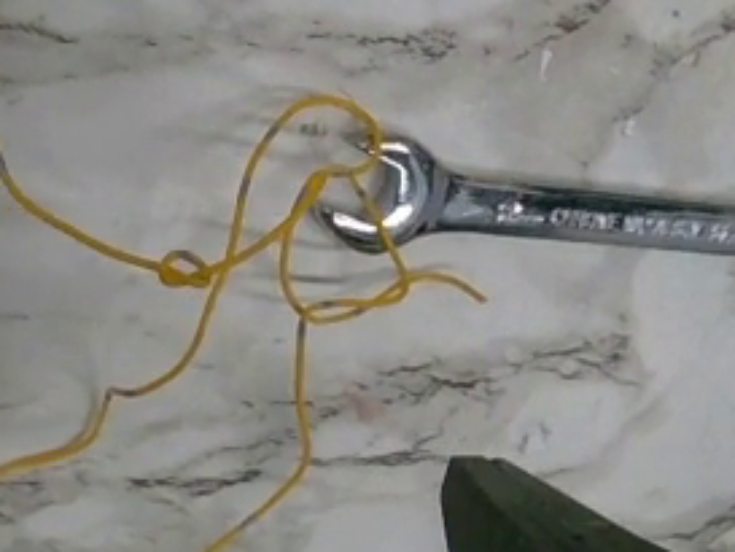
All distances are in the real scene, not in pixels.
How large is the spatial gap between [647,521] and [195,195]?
0.550ft

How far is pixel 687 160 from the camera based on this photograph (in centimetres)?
25.5

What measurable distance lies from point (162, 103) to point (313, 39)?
3.1cm

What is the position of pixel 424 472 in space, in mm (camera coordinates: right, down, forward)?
(13, 48, 259)

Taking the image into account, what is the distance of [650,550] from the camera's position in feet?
0.361

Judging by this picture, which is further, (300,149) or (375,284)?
(375,284)

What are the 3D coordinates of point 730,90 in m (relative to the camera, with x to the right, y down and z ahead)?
(0.079, -0.040, 0.252)

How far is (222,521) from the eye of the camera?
0.238 meters

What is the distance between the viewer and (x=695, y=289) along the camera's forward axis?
272 mm

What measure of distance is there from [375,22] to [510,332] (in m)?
0.082

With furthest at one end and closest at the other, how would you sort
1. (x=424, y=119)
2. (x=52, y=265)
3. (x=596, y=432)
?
1. (x=596, y=432)
2. (x=424, y=119)
3. (x=52, y=265)

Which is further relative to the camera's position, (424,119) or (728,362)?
(728,362)

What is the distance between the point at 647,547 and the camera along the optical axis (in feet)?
0.364

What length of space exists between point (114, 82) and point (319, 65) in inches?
1.58

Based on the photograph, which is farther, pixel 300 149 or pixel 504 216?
pixel 504 216

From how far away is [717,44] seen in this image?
0.245m

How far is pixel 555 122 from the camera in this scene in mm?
235

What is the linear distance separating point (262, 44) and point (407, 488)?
0.380ft

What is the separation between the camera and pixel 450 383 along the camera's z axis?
0.251 metres

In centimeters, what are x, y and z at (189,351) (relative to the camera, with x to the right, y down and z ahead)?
(-3.7, 1.6, 21.7)

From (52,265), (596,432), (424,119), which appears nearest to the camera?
(52,265)

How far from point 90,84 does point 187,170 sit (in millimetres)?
25

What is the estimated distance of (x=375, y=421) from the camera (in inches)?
9.67
